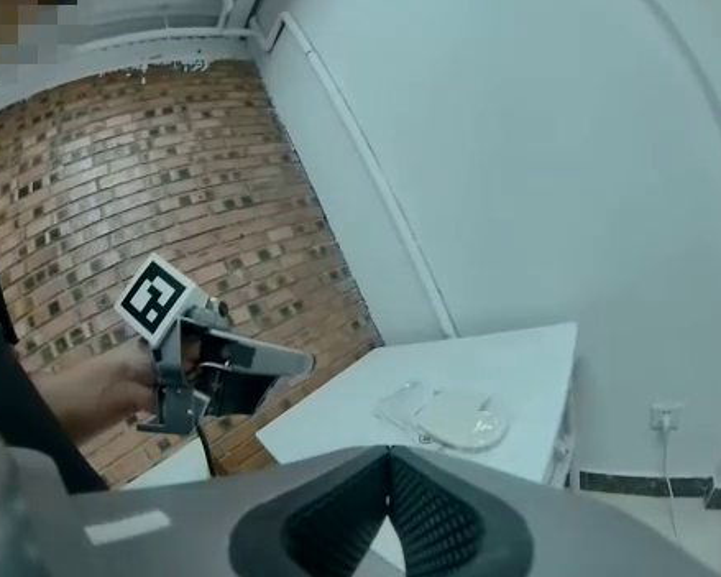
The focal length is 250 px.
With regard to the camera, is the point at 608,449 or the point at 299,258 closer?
the point at 608,449

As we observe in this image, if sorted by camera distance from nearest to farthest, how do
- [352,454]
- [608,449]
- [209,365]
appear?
[352,454], [209,365], [608,449]

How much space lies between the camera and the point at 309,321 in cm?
100.2

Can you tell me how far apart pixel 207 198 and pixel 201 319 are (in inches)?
35.39

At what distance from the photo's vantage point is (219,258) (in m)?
0.868

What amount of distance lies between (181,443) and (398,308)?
0.920 meters

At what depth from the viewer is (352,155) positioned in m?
0.912

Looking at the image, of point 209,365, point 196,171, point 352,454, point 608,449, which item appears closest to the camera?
point 352,454

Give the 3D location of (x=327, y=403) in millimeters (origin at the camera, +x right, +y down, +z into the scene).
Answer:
(-108, 350, 714)

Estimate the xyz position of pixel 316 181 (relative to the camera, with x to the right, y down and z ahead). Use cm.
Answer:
(-21.0, -49.5, 113.5)

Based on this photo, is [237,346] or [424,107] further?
[424,107]

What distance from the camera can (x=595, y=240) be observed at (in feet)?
1.401

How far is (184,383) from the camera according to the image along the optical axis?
0.189m

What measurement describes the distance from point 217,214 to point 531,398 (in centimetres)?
111.2

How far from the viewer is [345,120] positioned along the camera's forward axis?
0.854 m

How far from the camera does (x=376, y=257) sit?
100.2cm

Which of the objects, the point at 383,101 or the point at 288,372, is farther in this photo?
the point at 383,101

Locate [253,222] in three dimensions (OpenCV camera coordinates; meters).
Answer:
(-0.428, -0.267, 0.977)

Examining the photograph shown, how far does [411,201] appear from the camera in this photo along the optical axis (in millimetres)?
801

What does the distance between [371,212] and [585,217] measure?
695mm

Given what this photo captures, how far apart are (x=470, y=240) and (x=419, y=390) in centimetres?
45.2

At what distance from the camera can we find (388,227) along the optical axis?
0.903m

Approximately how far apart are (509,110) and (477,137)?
10.8 centimetres
